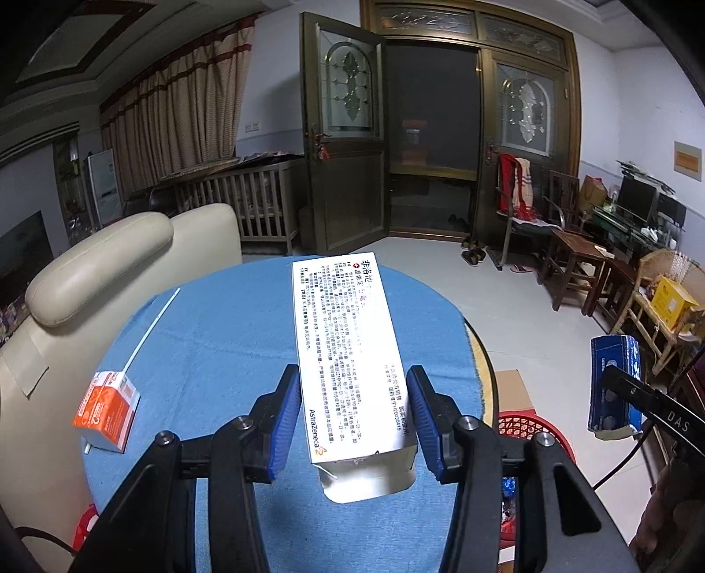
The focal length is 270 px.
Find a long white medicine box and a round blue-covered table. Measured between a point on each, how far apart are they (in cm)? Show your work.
Long white medicine box: at (348, 348), depth: about 11.4 cm
Round blue-covered table: at (212, 353), depth: about 47.6 cm
Offset in the image plane: about 28.8 cm
Depth offset = 47.6 - 11.4 = 36.2 cm
Straight-line distance = sqrt(offset in the image plane^2 + depth offset^2) = sqrt(28.8^2 + 36.2^2) = 46.3 cm
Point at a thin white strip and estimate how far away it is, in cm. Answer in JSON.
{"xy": [151, 327], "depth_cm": 53.8}
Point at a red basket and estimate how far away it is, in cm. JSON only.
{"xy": [525, 423], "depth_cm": 37.7}
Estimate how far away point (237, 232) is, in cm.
100.6
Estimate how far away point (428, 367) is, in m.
0.44
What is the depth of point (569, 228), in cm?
179.6
